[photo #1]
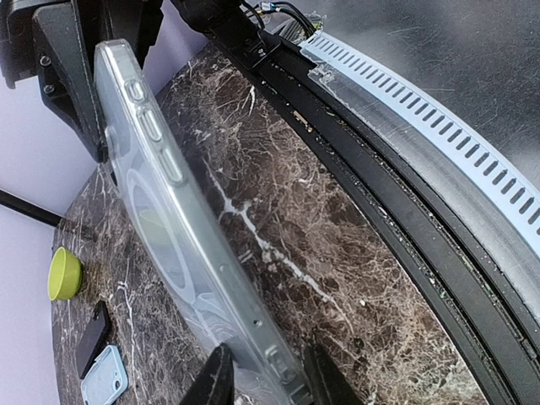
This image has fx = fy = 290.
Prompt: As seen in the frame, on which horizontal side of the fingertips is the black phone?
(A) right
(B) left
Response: (B) left

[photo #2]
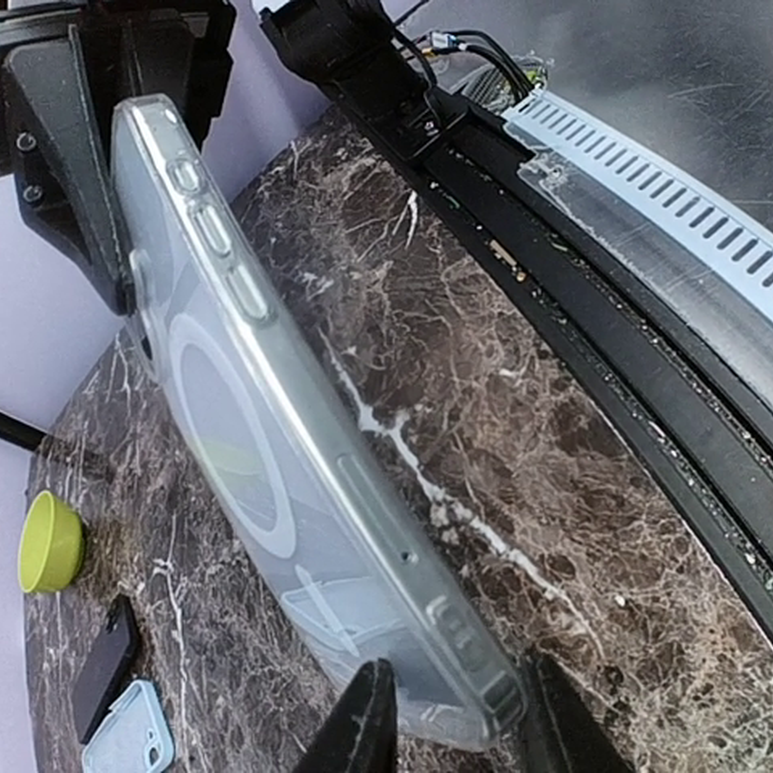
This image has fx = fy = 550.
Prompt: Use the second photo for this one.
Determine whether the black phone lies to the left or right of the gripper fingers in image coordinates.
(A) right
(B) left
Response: (B) left

